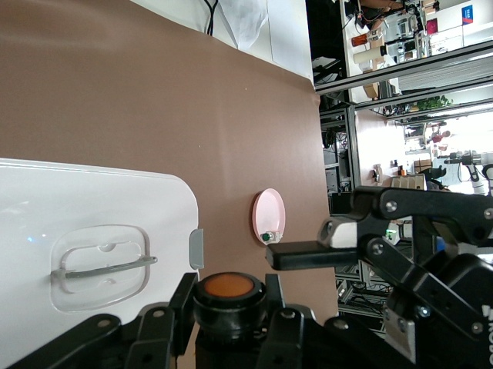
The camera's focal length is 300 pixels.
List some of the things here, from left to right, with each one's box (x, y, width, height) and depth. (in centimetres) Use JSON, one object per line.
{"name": "white paper sheet", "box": [219, 0, 49, 51], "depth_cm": 90.2}
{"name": "pink plate", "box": [252, 188, 34, 56], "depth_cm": 95.3}
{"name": "white paper sheet", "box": [267, 0, 46, 81], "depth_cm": 118.9}

